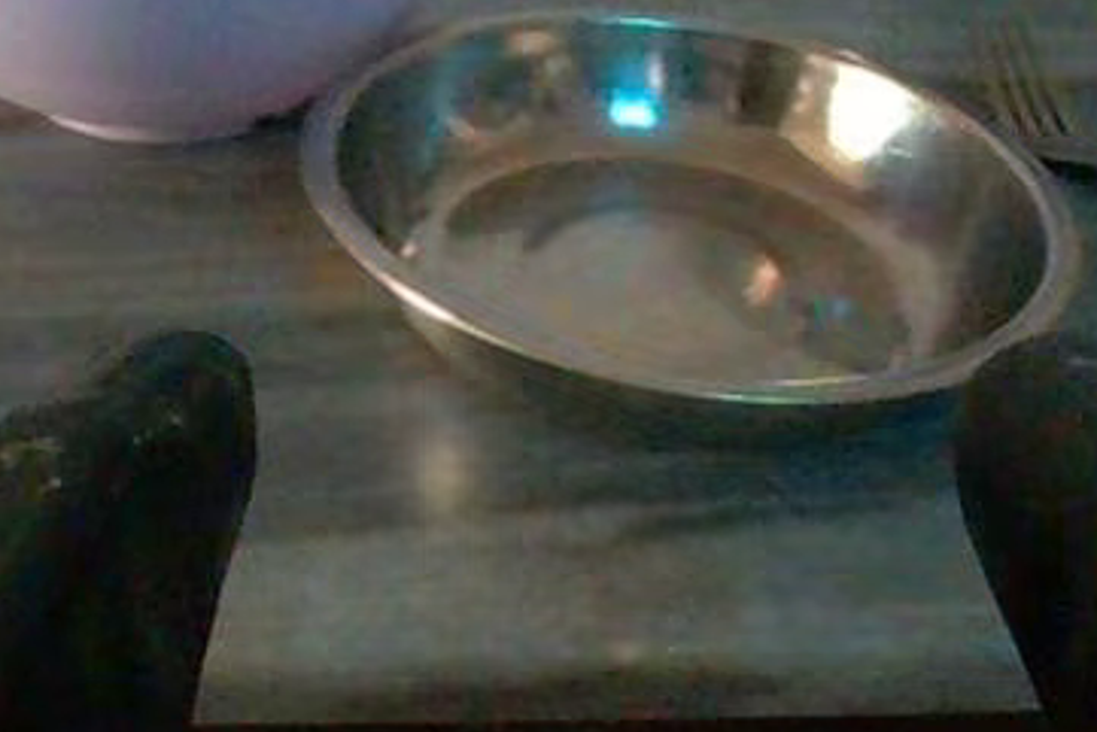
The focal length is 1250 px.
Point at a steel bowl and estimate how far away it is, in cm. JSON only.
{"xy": [691, 226], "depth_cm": 25.9}
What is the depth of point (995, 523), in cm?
9.4
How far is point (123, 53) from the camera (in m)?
0.236
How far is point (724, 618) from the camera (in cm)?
18.3
